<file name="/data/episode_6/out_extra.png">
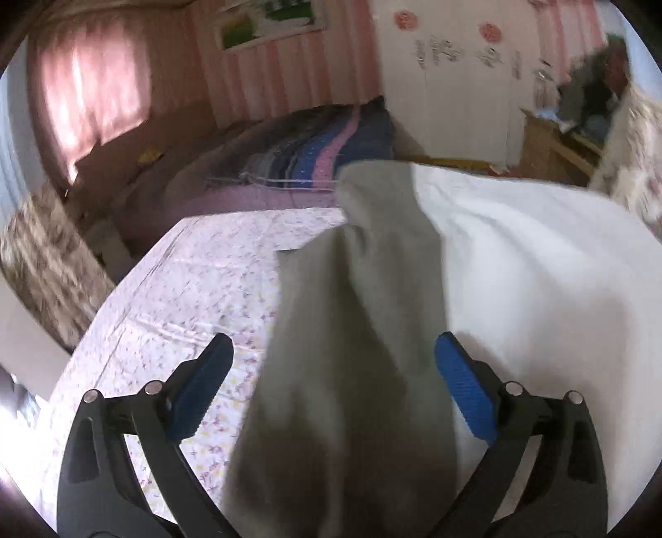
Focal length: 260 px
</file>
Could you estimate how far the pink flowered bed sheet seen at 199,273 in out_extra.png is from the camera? 0.23 meters
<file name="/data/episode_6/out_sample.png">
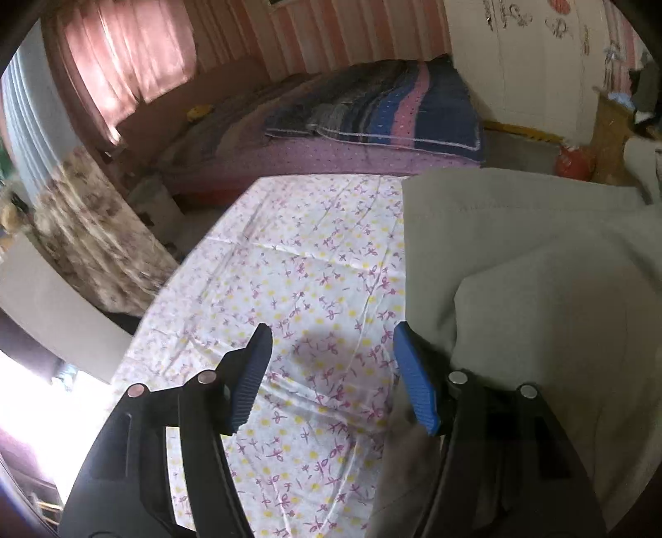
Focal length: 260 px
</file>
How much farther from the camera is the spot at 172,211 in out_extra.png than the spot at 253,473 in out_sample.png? 1.19 meters
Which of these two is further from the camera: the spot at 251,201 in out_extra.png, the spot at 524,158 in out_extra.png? the spot at 524,158 in out_extra.png
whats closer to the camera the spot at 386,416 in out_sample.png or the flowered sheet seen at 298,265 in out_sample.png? the spot at 386,416 in out_sample.png
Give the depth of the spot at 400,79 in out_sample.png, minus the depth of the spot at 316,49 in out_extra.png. -0.78 meters
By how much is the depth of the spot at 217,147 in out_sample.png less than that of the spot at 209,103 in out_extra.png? 1.37 meters
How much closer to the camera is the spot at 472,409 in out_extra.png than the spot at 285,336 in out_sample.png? 0.07 meters
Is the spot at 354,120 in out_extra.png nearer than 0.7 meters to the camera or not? no
